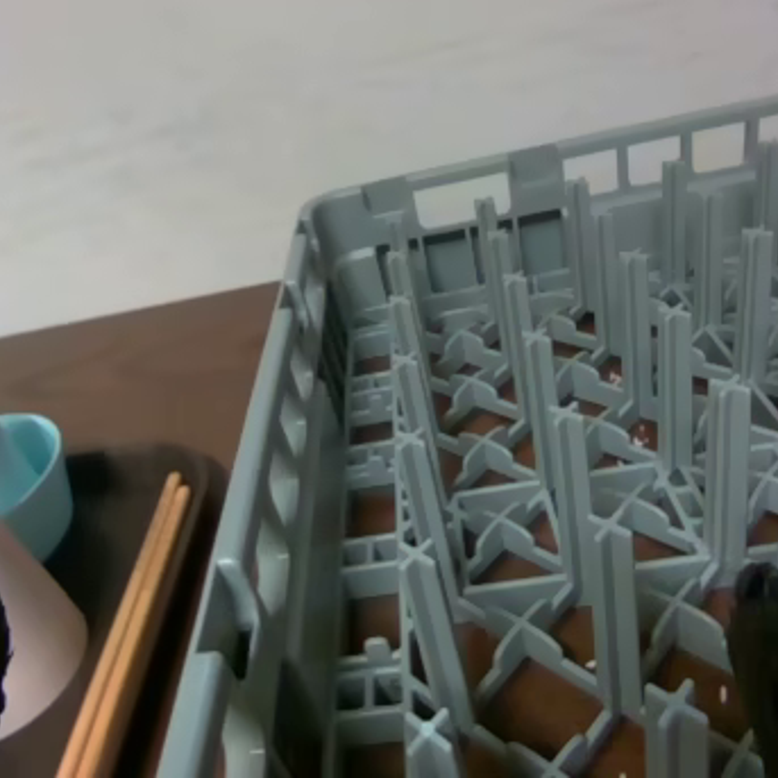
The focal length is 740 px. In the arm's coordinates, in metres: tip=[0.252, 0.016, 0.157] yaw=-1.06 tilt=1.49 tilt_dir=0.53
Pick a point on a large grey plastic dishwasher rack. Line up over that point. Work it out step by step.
Large grey plastic dishwasher rack: pixel (627, 384)
Where the gripper would land: below the picture
Error right in the picture: about 0.106 m
Error up in the picture: about 0.259 m
Picture right, in the arm's axes = (cos(yaw), sin(yaw)) = (cos(-1.06), sin(-1.06)) = (0.489, -0.872)
Picture up, in the arm's axes = (-sin(yaw), cos(yaw)) = (0.872, 0.489)
Move = error right * picture right + error up * picture up = 0.106 * (0.489, -0.872) + 0.259 * (0.872, 0.489) = (0.278, 0.034) m
Target = tip + move = (0.252, 0.016) + (0.278, 0.034) = (0.530, 0.050) m
Length of the move = sqrt(0.278^2 + 0.034^2) = 0.280 m
Lined up before moving (within 0.02 m)? 0.280 >= 0.02, so no
